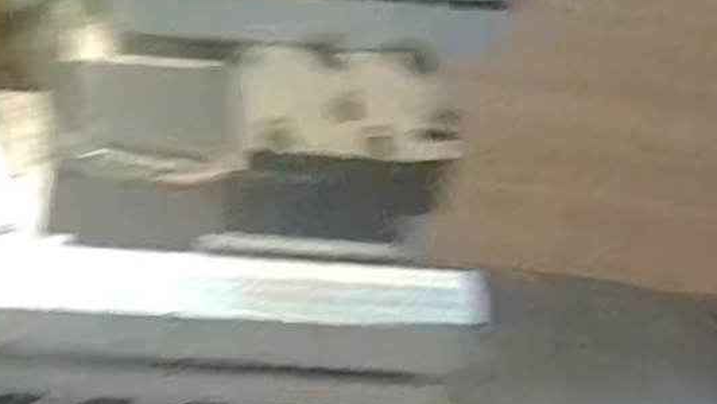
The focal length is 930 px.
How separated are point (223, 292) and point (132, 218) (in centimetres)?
23.6

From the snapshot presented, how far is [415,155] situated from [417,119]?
0.060 ft

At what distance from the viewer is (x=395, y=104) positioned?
0.472m

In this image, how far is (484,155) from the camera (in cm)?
187.0

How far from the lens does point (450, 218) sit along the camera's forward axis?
75.71 inches

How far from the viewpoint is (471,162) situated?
1929 millimetres

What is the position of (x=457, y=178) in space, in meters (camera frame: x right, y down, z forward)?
(0.192, -0.049, 1.917)

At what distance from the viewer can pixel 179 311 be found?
0.450 meters

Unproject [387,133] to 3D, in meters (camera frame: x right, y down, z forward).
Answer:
(0.014, -0.033, 0.464)

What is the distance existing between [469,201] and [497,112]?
0.233 meters

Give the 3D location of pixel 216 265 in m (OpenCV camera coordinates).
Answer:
(-0.072, 0.033, 0.476)

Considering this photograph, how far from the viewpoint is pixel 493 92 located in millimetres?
1763

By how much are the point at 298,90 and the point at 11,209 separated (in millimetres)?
492

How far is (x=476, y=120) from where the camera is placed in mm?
1866

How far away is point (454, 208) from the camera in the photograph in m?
1.936

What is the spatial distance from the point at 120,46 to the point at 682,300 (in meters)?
1.096

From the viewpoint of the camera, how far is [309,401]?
521 millimetres
